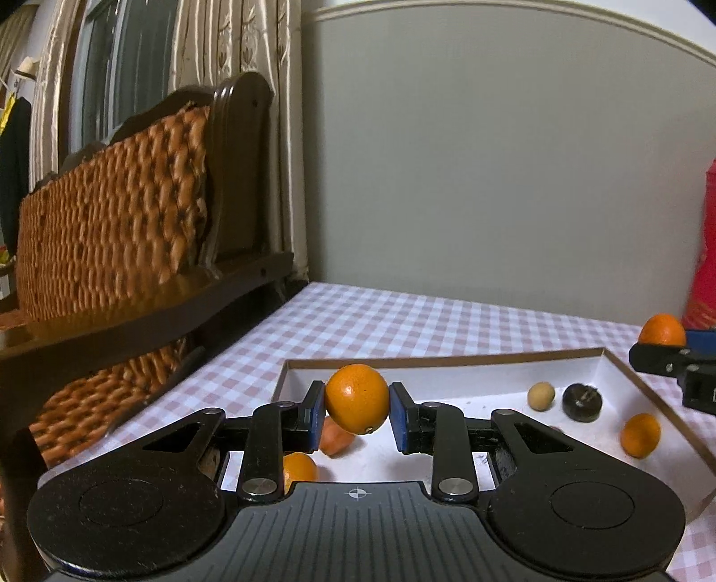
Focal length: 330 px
the point at (214, 109) observed depth: 43.1 cm
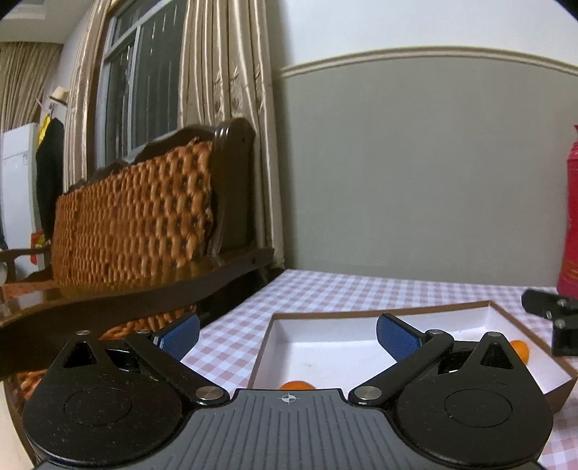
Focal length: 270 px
the point at (314, 151) observed depth: 65.5 cm
